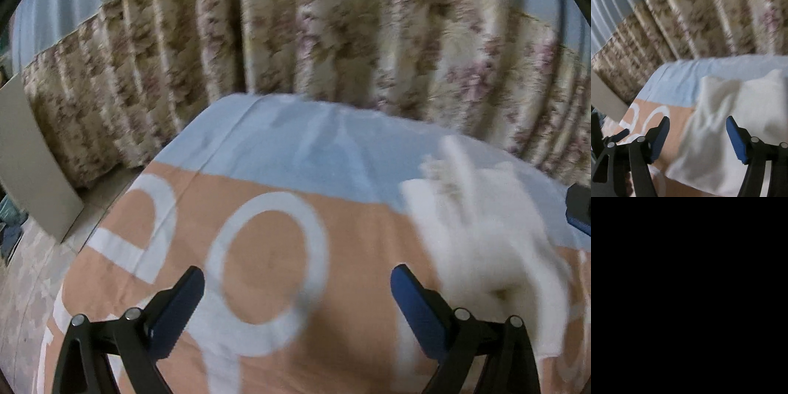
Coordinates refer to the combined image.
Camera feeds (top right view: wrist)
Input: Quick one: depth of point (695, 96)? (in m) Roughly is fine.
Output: Approximately 0.32 m.
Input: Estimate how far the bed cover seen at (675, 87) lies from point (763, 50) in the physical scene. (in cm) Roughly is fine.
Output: Straight line: 50 cm.
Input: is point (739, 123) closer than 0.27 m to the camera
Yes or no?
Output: yes
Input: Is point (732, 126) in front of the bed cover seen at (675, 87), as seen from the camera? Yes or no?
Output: yes
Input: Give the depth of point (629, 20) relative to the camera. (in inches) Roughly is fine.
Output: Somewhere near 22 in.
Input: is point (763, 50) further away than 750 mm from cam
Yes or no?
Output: no
